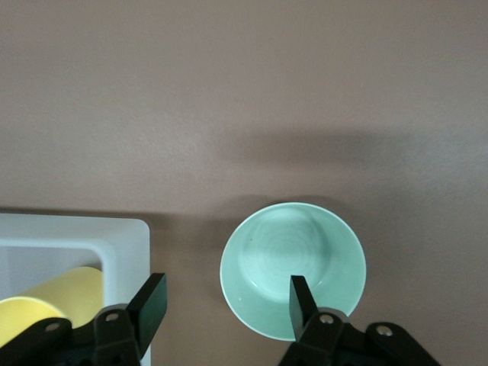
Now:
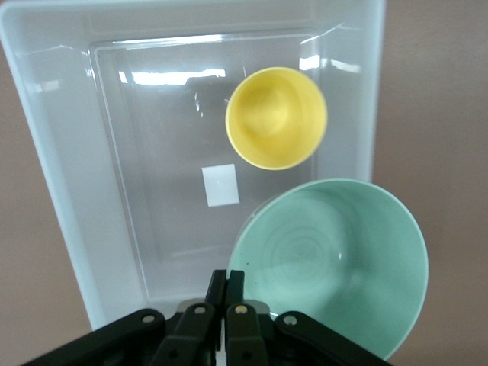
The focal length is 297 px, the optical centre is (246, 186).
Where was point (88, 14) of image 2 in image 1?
out of view
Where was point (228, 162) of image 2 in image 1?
hidden
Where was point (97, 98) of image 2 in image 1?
out of view
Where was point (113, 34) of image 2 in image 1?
out of view
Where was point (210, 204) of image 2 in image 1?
out of view
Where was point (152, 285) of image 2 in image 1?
out of view
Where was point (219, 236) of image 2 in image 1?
out of view
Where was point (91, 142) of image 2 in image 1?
out of view
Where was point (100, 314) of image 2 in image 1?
out of view
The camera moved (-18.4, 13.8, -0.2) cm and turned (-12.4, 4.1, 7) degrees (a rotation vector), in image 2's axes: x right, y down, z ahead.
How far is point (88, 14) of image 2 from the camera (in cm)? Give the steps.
Match in image 1: out of view, so can't triangulate
Depth by eye ≈ 19.5 cm
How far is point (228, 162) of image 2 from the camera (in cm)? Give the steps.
Match in image 1: hidden, so can't triangulate
Depth by eye ≈ 32.0 cm
